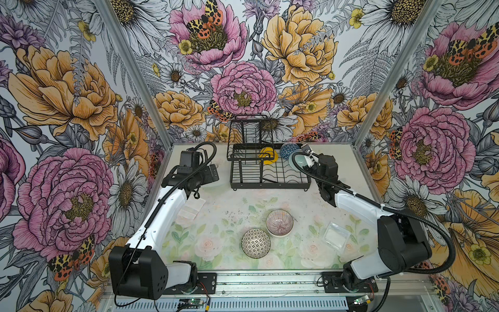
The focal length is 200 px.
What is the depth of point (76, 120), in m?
0.625
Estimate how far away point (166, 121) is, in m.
1.144
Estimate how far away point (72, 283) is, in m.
0.614
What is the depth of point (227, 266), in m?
0.801
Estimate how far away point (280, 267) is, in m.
0.798
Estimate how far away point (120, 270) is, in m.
0.404
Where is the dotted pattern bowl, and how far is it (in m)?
(256, 243), 0.845 m
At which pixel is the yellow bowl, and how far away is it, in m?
(268, 152), 0.838 m
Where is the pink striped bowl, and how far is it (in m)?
(280, 222), 0.877 m
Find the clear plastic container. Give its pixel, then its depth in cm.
(335, 236), 87.4 cm
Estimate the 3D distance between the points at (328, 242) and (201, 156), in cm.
64.7
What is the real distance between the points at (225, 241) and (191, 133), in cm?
68.9
